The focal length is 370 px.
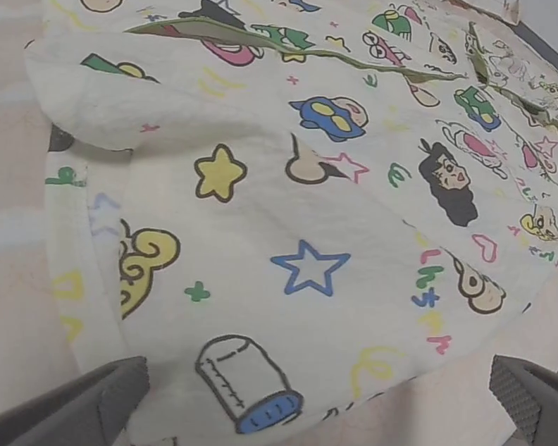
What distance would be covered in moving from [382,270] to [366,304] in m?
0.017

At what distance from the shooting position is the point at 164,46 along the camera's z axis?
6.88 inches

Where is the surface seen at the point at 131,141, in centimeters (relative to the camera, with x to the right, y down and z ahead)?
(-5.7, -3.0, 13.4)

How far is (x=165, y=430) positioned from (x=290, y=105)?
160 millimetres

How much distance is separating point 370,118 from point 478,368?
153mm

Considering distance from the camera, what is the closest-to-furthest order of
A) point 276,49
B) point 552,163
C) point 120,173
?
1. point 120,173
2. point 276,49
3. point 552,163

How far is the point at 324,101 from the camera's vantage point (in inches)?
8.16

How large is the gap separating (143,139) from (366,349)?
0.374 ft

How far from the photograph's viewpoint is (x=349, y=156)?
185 millimetres

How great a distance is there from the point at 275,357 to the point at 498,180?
218 millimetres

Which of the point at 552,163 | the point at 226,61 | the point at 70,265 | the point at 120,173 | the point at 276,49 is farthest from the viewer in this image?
the point at 552,163

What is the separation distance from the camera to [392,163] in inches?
7.77

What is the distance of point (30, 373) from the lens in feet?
0.300

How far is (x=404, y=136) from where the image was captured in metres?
0.221

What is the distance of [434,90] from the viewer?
0.947 ft

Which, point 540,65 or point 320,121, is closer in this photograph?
point 320,121

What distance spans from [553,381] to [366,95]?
0.208 metres

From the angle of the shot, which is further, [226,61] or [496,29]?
[496,29]

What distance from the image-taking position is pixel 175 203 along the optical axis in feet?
0.442

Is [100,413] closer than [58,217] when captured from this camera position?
Yes

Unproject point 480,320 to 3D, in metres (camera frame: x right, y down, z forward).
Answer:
(0.093, 0.047, 0.154)

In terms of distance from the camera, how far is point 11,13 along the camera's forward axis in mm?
168

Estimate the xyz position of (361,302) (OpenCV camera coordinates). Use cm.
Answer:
(3.1, 3.1, 13.9)
